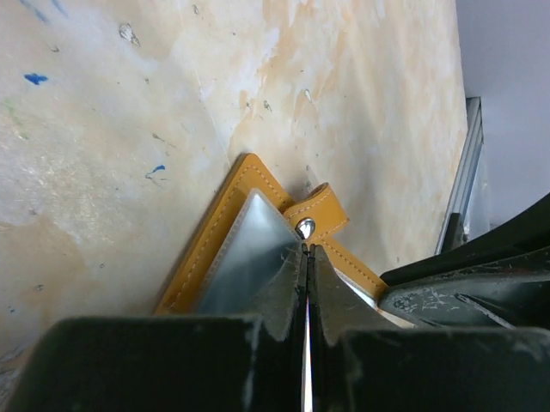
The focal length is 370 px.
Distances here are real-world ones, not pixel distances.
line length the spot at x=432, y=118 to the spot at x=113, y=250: 31.0 centimetres
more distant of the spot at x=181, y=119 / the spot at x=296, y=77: the spot at x=296, y=77
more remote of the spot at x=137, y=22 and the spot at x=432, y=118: the spot at x=432, y=118
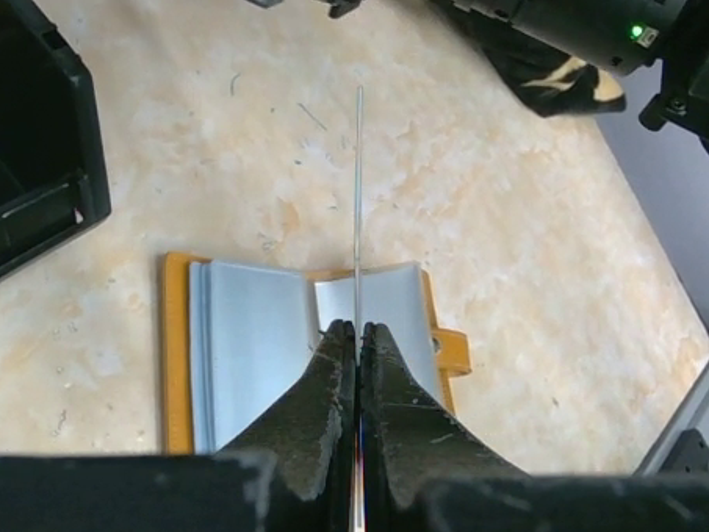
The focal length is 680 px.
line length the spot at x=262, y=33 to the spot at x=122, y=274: 19.3 centimetres
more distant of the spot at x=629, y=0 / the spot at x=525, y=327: the spot at x=525, y=327
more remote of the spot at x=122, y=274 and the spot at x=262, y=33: the spot at x=262, y=33
